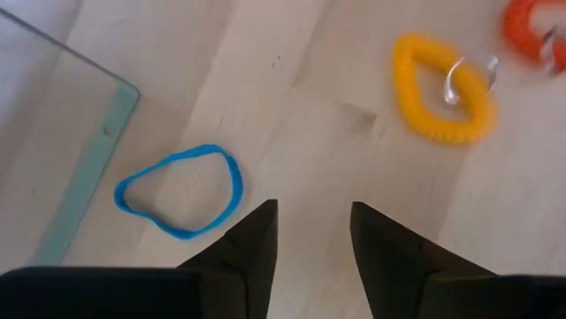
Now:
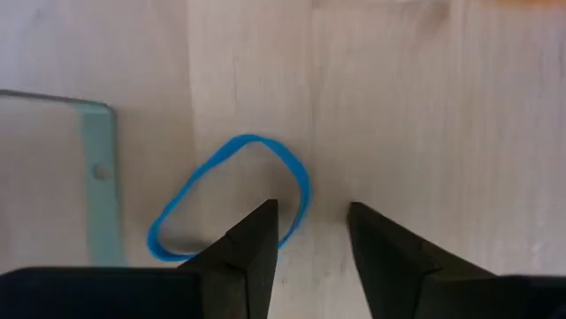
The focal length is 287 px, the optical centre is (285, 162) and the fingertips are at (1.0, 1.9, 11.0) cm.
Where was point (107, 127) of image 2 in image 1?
[130, 104]
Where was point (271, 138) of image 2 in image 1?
[231, 155]
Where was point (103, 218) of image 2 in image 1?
[95, 161]
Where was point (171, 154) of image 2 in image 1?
[162, 138]
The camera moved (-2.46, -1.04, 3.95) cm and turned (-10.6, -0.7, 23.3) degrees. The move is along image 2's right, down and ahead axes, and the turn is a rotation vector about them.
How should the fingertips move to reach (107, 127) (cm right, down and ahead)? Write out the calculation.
In image 1: (130, 104)
Lens distortion: small, but the point shifts too little to triangulate reliably
Estimated depth ≈ 10.9 cm
Right of the camera = (x - centre x) * depth / focal length = (107 - 285) * 10.9 / 287 = -6.8 cm
Down from the camera = (y - centre y) * depth / focal length = (127 - 162) * 10.9 / 287 = -1.3 cm
From the fingertips = (right, down, depth) - fingertips = (-6.8, -1.3, 10.9) - (1.0, 1.9, 11.0) = (-7.8, -3.2, -0.1) cm
Between the fingers? no
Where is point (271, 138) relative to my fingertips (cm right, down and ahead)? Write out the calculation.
In image 1: (231, 155)
Lens distortion: small
Without the rotation = (231, 155) rotated by (10.6, 0.7, -23.3) degrees = (225, 124)
Disparity in x = 225 - 271 = -46 px
Pixels from centre = 225 - 285 = -60 px
Depth = (focal length * move right - pixels from centre * move ahead) / disparity = (287 * (-2.46) - (-60) * 3.95) / (-46) = (-706.02 - (-237)) / (-46) = -469.02 / (-46) = 10.2 cm
Right of the camera = (x - centre x) * depth / focal length = (271 - 285) * 10.2 / 287 = -0.5 cm
Down from the camera = (y - centre y) * depth / focal length = (138 - 162) * 10.2 / 287 = -0.9 cm
From the fingertips = (right, down, depth) - fingertips = (-0.5, -0.9, 10.2) - (1.0, 1.9, 11.0) = (-1.5, -2.8, -0.8) cm
Between the fingers? no
